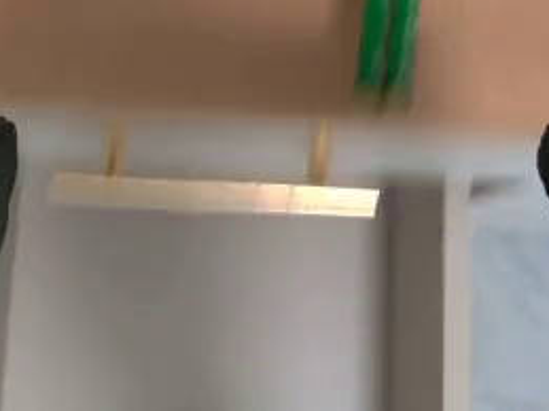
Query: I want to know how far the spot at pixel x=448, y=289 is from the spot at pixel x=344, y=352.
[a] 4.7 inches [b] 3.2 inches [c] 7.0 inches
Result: c
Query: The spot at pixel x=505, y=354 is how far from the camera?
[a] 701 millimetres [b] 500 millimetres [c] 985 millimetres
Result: c
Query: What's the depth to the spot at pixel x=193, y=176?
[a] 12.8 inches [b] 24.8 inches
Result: a
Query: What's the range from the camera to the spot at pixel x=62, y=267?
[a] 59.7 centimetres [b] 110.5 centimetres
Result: a
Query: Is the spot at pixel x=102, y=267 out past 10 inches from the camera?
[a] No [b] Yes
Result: b
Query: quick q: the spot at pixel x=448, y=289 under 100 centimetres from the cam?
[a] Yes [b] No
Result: a
